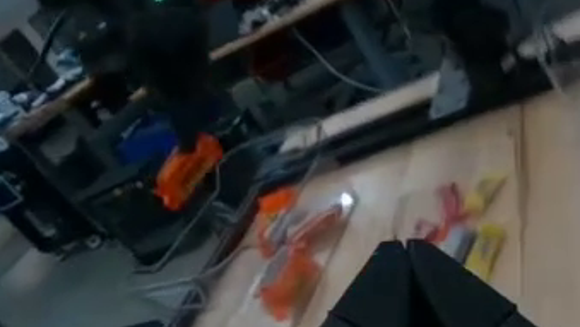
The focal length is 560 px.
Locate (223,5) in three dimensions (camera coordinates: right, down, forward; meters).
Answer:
(-0.343, -0.828, 2.975)

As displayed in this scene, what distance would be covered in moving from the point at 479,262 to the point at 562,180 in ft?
0.378

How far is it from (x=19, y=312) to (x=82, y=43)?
3877 millimetres

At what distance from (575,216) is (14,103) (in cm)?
391.9

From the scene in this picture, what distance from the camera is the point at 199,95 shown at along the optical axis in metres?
0.498

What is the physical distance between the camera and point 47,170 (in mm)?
3803

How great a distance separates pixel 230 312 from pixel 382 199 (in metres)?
0.211

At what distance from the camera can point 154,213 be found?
3.075m

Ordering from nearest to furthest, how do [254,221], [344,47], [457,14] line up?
[457,14], [254,221], [344,47]

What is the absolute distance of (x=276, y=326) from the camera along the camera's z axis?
54.5 cm

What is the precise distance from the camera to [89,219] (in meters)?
3.891

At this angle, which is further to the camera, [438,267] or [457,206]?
[457,206]

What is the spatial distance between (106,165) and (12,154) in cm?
69.9

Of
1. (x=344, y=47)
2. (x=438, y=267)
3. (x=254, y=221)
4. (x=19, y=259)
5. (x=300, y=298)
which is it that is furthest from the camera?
(x=19, y=259)

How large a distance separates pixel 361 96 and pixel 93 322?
192.6cm

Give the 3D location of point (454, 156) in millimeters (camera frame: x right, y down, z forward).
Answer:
(186, -8, 611)

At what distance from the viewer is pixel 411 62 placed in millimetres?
3316

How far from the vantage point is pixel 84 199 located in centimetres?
322.1

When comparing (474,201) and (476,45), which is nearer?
(474,201)

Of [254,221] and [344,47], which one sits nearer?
[254,221]

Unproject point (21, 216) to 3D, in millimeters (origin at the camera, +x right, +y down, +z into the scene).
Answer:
(-1888, 378, 4110)

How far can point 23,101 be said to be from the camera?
3762mm

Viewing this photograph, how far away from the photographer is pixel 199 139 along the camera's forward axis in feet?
1.675
